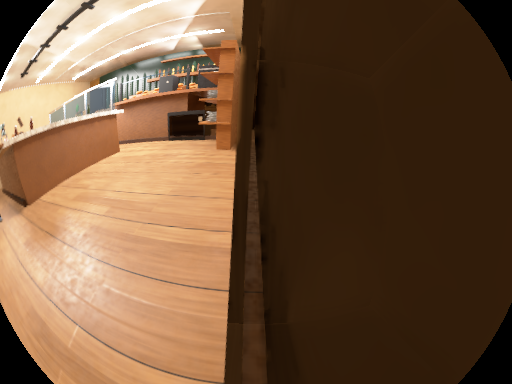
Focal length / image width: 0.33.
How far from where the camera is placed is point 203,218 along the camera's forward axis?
104.8 cm

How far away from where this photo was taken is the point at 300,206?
0.245 metres

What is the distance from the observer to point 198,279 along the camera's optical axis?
64.1 centimetres

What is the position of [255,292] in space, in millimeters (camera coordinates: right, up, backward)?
(-2, -418, -613)

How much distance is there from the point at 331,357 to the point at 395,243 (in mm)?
122

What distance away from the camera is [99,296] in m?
0.409

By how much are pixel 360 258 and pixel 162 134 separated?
4680 millimetres

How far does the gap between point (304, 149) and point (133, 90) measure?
23.743 feet

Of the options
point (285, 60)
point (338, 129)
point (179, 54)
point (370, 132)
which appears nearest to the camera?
point (370, 132)

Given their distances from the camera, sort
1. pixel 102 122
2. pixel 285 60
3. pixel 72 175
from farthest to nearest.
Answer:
pixel 102 122 → pixel 72 175 → pixel 285 60

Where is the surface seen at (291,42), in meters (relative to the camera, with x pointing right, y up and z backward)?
(0.084, 0.355, -0.281)

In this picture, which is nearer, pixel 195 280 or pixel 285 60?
pixel 285 60

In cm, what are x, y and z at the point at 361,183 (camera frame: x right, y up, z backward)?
(7.4, 0.6, -10.2)

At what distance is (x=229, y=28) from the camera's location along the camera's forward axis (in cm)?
296.3

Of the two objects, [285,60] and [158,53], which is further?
[158,53]

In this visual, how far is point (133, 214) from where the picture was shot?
0.987 m

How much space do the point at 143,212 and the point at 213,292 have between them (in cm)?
81.9

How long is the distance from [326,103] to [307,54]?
12.7cm

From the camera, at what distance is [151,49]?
3.453 meters

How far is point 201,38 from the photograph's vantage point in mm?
3444

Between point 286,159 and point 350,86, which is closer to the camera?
point 350,86

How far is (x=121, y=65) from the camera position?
3.990 meters

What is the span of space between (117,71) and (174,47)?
270.6 cm
